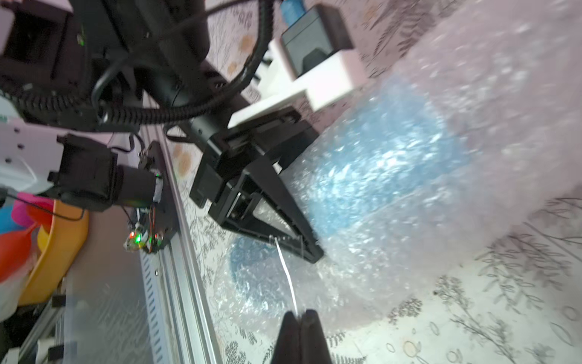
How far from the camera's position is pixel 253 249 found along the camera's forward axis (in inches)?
7.72

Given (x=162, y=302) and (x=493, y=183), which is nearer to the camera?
(x=493, y=183)

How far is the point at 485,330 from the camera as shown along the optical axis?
5.99 inches

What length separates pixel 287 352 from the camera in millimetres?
73

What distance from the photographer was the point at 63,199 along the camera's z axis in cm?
33.6

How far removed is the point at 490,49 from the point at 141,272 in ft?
1.691

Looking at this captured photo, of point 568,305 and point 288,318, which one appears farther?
point 568,305

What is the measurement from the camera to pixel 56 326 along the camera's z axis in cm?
66.8

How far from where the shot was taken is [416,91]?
11.7 centimetres

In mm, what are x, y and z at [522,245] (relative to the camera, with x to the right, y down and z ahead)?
(141, 36, 149)

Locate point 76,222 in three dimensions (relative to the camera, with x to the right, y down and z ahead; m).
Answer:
(-0.510, 0.091, 0.618)

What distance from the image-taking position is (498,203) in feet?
0.368

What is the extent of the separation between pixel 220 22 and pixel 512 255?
0.487 m

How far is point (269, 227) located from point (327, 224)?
5.2cm

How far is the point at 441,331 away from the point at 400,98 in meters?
0.147

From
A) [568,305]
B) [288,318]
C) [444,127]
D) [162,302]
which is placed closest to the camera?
[288,318]

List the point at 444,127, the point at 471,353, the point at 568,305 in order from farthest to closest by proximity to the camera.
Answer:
1. the point at 471,353
2. the point at 568,305
3. the point at 444,127

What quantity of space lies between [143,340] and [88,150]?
0.273 meters

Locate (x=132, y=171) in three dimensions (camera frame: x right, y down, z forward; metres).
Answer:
(-0.243, -0.015, 0.398)

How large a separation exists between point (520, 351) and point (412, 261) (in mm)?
83

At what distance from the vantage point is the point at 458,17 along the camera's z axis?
106 mm

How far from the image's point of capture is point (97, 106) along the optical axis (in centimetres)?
16.3

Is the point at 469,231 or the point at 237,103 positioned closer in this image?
the point at 469,231
